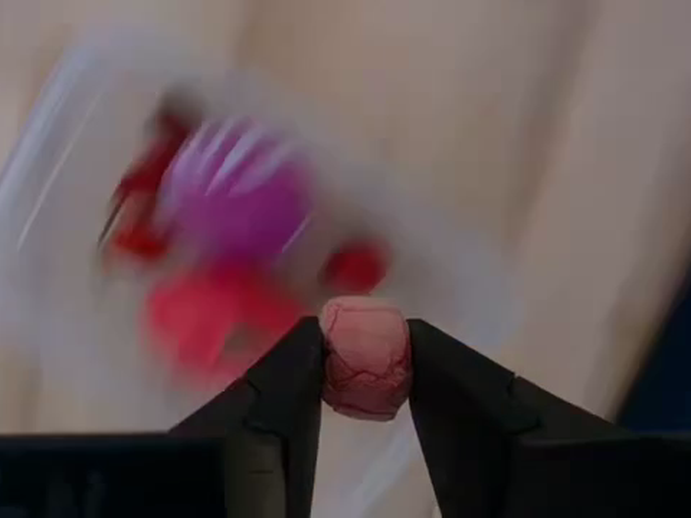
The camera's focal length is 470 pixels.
Going straight from the purple-white ball at pixel (233, 187) to the surface at (613, 228) covers 15.9 centimetres.
The z-distance from the camera to the surface at (613, 228) is 20.3 centimetres.
The z-distance from the camera to the purple-white ball at pixel (233, 187) is 16.1 centimetres.
A straight line from the surface at (389, 327) to the surface at (244, 323) would be 9.5 centimetres long.
The z-distance from the camera to the surface at (684, 294) is 20.1 centimetres.
